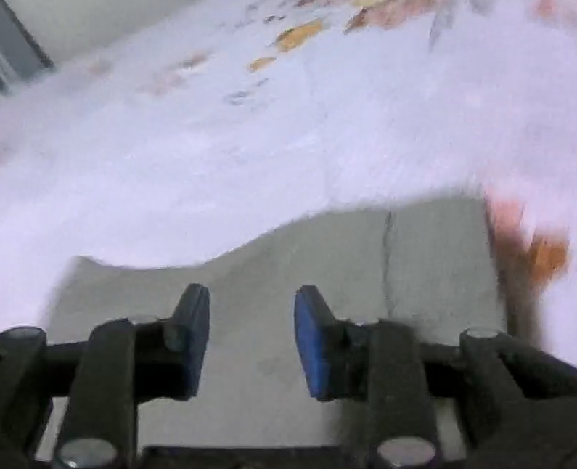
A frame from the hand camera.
Q: The point at (483, 96) to the point at (342, 202), how far (mm)? Just the number.
A: 135
Q: Which of the point at (315, 78) and the point at (342, 202) is the camera farther from?
A: point at (315, 78)
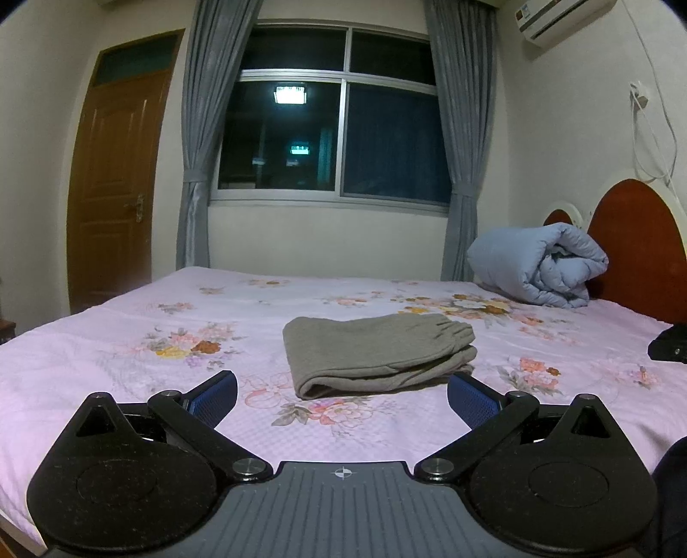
Q: The point at (276, 247) to the point at (336, 295), how far (mm)? Just the number.
A: 991
Q: Which of the point at (347, 95) and the point at (336, 295) is the camera farther from?
A: point at (347, 95)
